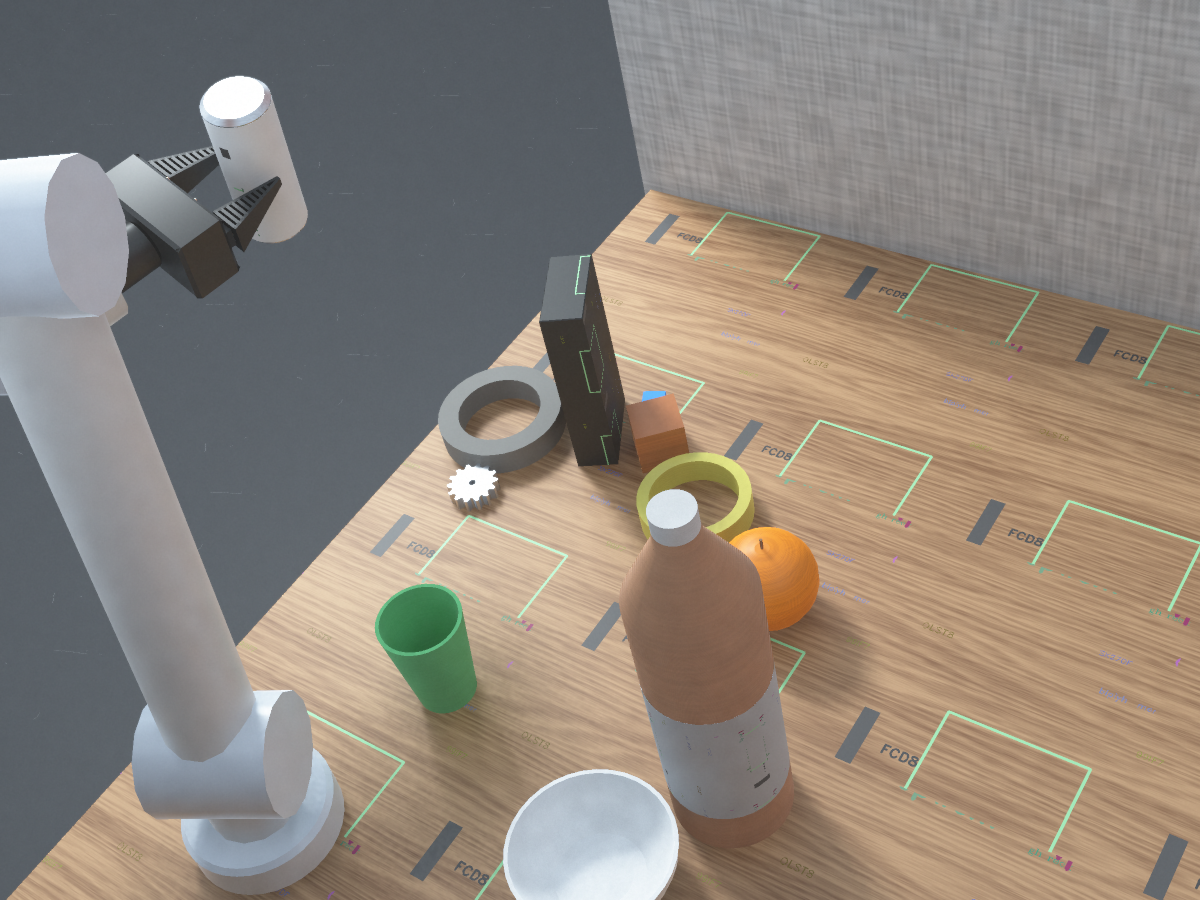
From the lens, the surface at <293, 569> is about two hundred forty-seven centimetres away.
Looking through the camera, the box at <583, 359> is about one hundred twenty-six centimetres away.
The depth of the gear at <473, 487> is one hundred thirty-four centimetres.
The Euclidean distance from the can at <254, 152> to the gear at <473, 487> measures thirty-five centimetres.
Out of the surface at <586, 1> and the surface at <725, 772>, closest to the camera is the surface at <725, 772>.
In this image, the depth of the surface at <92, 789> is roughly two hundred twenty-four centimetres.
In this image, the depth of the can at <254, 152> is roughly one hundred fifteen centimetres.
